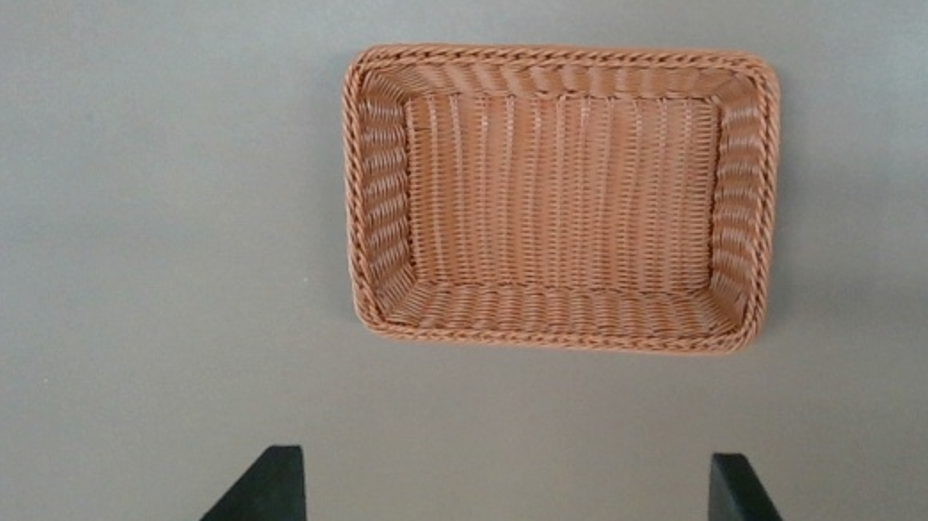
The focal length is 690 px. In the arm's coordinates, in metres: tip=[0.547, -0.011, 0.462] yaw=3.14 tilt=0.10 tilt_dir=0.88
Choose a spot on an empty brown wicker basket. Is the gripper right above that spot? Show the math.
Empty brown wicker basket: at (555, 57)
Where the gripper would land: (573, 213)
Gap right in the image ≈ -0.010 m
Gap up in the image ≈ 0.131 m
Image right, in the arm's axes = (cos(yaw), sin(yaw)) = (cos(3.14), sin(3.14)) = (-1.000, 0.002)
Image up, in the arm's axes = (-sin(yaw), cos(yaw)) = (-0.002, -1.000)
Move = gap right * image right + gap up * image up = -0.010 * (-1.000, 0.002) + 0.131 * (-0.002, -1.000) = (0.010, -0.131) m
Goal = tip + move = (0.547, -0.011) + (0.010, -0.131) = (0.557, -0.142) m
Distance to move = sqrt(0.010^2 + (-0.131)^2) = 0.131 m
Lined up (within 0.02 m)? 0.131 >= 0.02, so no
